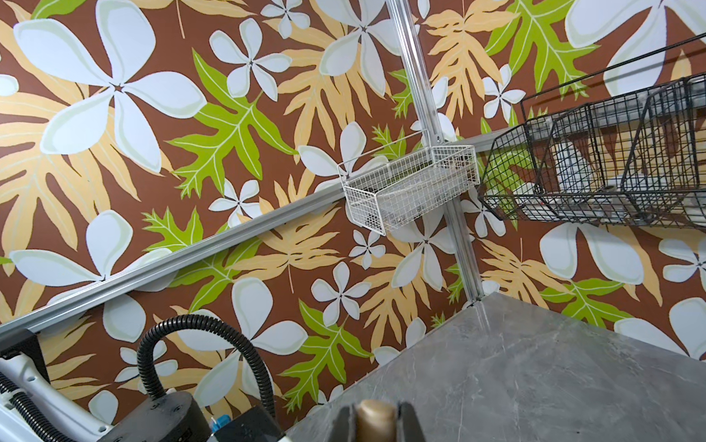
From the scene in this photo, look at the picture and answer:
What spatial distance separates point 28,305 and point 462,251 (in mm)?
908

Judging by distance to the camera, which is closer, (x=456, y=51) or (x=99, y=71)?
(x=99, y=71)

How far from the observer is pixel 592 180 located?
1.661 feet

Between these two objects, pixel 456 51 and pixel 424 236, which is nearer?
pixel 456 51

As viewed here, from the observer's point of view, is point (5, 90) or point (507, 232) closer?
point (5, 90)

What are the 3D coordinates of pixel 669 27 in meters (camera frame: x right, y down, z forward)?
(0.379, -0.214, 0.375)

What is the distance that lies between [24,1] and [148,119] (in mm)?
208

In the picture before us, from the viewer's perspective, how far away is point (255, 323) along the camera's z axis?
0.684 meters

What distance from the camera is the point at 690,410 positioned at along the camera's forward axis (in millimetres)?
396

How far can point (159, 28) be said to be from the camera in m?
0.598

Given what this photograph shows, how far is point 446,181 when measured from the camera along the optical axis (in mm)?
656

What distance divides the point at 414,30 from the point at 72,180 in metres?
0.736

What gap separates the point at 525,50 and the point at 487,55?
0.083m

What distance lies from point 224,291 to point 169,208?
18.1 cm

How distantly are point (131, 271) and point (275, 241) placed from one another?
0.258 meters

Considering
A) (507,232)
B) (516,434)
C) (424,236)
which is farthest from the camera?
(424,236)

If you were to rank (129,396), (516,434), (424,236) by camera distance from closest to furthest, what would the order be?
(516,434), (129,396), (424,236)

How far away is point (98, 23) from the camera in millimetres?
565

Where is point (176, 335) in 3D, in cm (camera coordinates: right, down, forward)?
(-34.6, 21.2, 62.7)

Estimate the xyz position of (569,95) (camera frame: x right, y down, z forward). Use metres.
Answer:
(0.345, -0.184, 0.501)

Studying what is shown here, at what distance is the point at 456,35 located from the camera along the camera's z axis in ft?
2.182

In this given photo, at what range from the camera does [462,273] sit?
0.888m

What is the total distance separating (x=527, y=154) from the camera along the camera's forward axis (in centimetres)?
59.6
